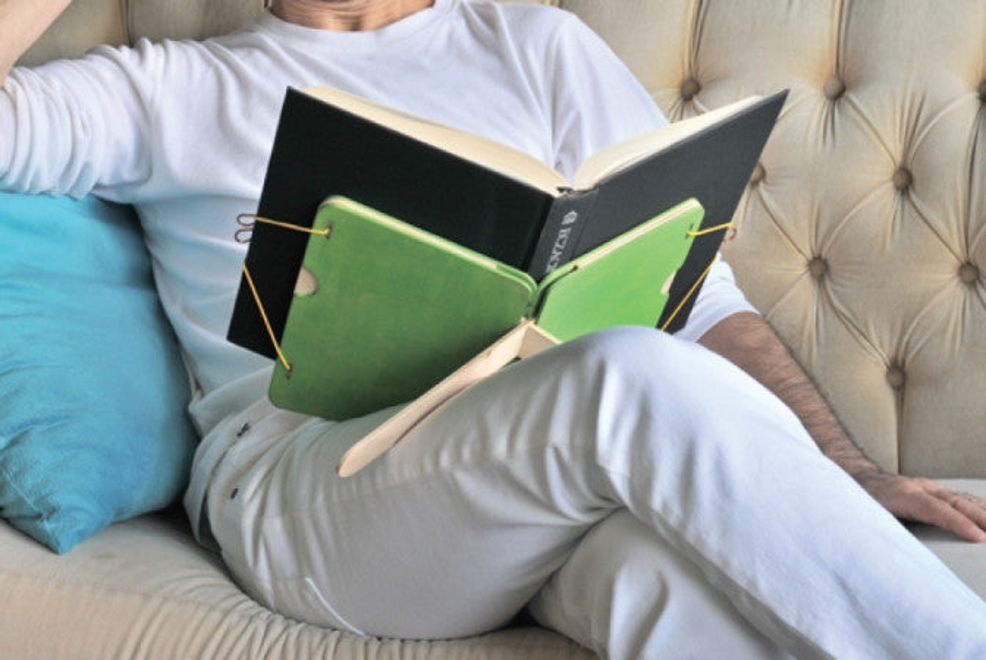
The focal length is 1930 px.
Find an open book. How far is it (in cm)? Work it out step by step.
Pixel: (483, 188)
Endpoints: (258, 206), (751, 170)
Span in pixels = sqrt((751 - 258)^2 + (206 - 170)^2) = 494 px
True span: about 32.0 cm
Distance from the camera = focal length * true span / span in pixels = 1930 * 32.0 / 494 = 125.0 cm
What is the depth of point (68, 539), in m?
1.34
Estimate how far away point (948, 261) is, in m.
1.65
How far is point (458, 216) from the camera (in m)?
1.24
